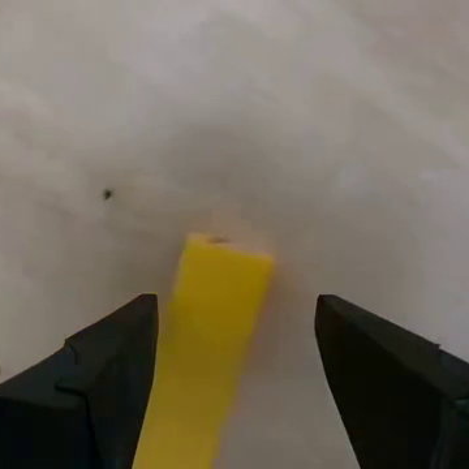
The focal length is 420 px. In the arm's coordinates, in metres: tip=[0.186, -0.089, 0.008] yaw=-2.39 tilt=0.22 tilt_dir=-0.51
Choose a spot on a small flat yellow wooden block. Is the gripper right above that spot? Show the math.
Small flat yellow wooden block: at (206, 340)
Spot straight below the gripper: (242, 299)
Offset right in the picture ≈ -0.010 m
Offset up in the picture ≈ -0.012 m
Picture right, in the arm's axes = (cos(yaw), sin(yaw)) = (cos(-2.39), sin(-2.39)) = (-0.731, -0.683)
Picture up, in the arm's axes = (-sin(yaw), cos(yaw)) = (0.683, -0.731)
Move = offset right · picture right + offset up · picture up = -0.010 · (-0.731, -0.683) + (-0.012) · (0.683, -0.731) = (-0.001, 0.016) m
Target = tip + move = (0.186, -0.089) + (-0.001, 0.016) = (0.185, -0.073) m
Distance to move = √((-0.001)² + 0.016²) = 0.016 m
Lined up (within 0.02 m)? 0.016 < 0.02, so yes
